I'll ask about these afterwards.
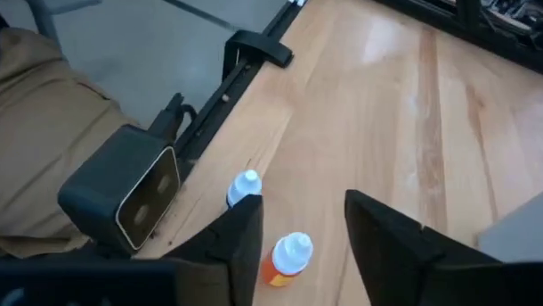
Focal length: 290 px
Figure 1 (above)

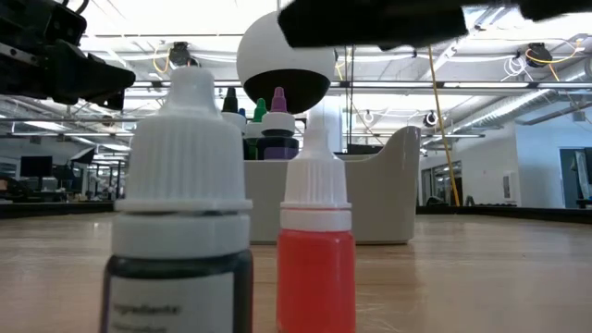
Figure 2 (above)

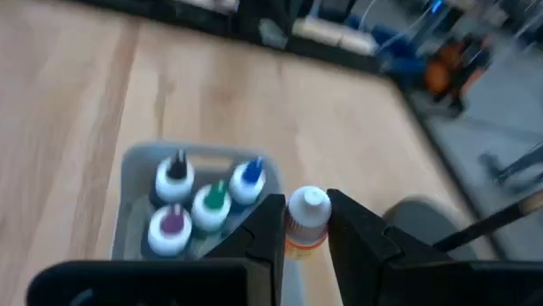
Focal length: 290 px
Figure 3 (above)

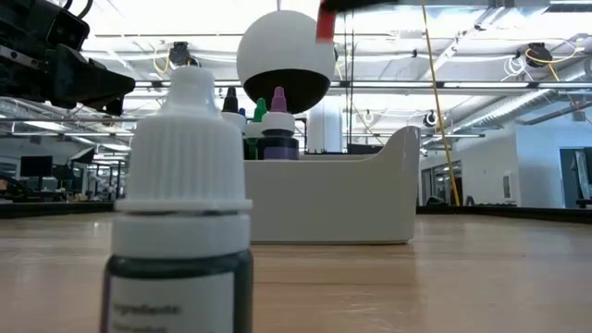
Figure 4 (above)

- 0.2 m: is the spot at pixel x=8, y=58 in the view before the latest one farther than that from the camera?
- yes
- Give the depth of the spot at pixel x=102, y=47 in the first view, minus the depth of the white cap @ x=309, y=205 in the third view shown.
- 1.290 m
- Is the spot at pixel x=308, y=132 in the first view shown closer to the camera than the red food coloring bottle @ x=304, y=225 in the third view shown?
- no
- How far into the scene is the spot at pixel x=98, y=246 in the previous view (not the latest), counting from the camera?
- 0.257 m
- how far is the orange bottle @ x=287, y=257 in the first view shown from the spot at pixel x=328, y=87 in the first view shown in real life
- 0.182 m
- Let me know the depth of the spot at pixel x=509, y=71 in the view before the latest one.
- 3.996 m
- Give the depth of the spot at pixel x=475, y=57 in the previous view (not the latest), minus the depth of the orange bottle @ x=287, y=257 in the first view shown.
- 2.193 m
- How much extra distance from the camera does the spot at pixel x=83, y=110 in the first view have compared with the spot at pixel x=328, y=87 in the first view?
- 0.160 m
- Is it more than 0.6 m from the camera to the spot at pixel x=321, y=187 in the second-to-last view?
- no
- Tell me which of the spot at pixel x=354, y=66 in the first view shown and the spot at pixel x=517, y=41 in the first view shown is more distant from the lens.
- the spot at pixel x=517, y=41 in the first view shown
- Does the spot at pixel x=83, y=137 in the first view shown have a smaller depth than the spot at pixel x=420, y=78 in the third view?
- yes
